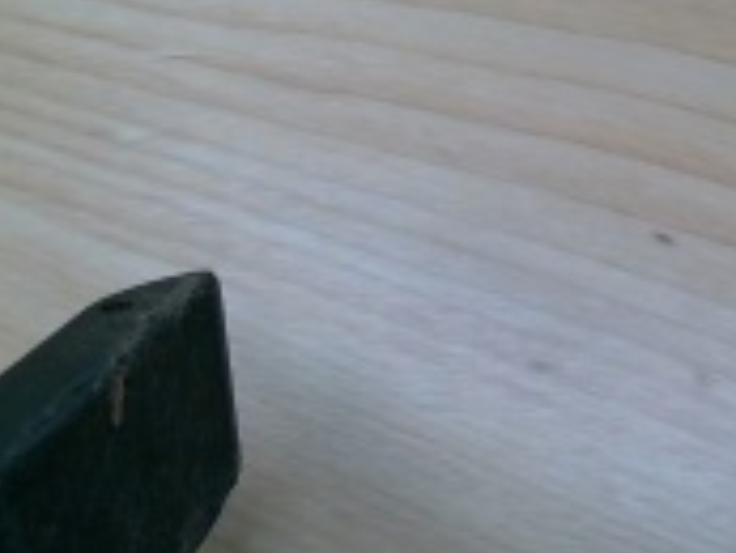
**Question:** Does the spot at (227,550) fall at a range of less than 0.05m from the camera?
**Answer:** No

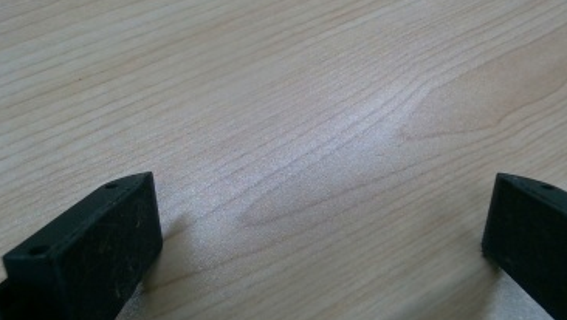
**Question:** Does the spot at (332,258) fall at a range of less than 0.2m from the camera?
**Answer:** Yes

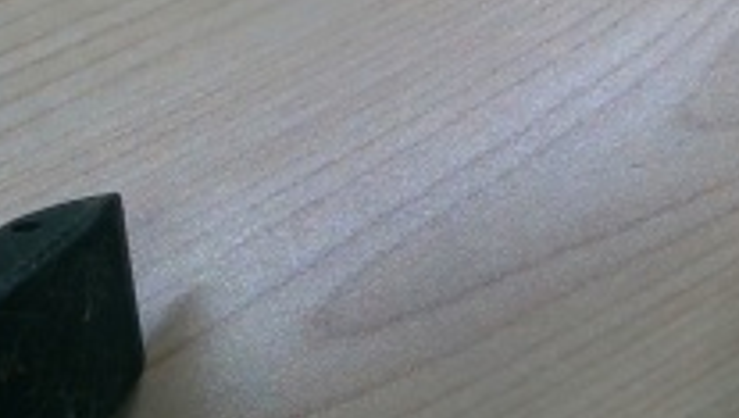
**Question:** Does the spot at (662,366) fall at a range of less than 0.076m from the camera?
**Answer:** No

